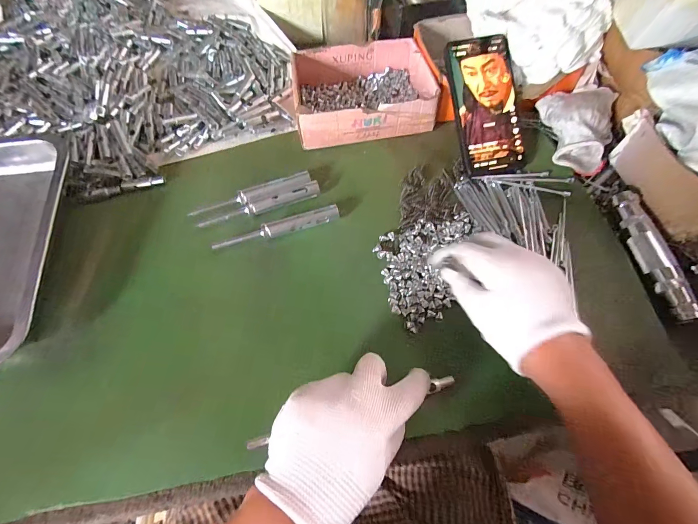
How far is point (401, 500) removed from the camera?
38.3 cm

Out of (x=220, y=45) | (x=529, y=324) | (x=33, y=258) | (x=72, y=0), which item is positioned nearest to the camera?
(x=529, y=324)

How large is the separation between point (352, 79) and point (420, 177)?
202 millimetres

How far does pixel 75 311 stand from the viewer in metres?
0.351

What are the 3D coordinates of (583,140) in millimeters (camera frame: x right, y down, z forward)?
(262, -135, 371)

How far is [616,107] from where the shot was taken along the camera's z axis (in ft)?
1.336

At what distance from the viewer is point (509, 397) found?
0.955 feet

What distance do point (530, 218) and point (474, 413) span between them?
8.52 inches

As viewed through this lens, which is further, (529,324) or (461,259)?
(461,259)

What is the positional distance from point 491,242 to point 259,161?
30.7 centimetres

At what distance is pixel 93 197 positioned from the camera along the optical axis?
40.1 centimetres

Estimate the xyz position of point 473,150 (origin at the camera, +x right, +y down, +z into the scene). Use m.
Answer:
(0.147, -0.132, 0.392)

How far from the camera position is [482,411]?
296 millimetres

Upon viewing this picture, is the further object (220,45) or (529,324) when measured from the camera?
(220,45)

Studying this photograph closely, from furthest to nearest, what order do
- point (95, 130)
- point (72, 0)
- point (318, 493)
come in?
1. point (72, 0)
2. point (95, 130)
3. point (318, 493)

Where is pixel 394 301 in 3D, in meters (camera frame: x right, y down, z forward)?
(0.047, 0.040, 0.338)

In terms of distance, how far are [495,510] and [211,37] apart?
75.8cm

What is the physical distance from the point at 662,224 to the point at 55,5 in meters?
0.968

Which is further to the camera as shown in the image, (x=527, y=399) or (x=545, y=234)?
(x=545, y=234)

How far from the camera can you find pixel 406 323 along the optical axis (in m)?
0.324

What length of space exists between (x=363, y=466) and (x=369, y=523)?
23.6 centimetres

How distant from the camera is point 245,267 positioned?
14.86 inches

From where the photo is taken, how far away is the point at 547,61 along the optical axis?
384 mm
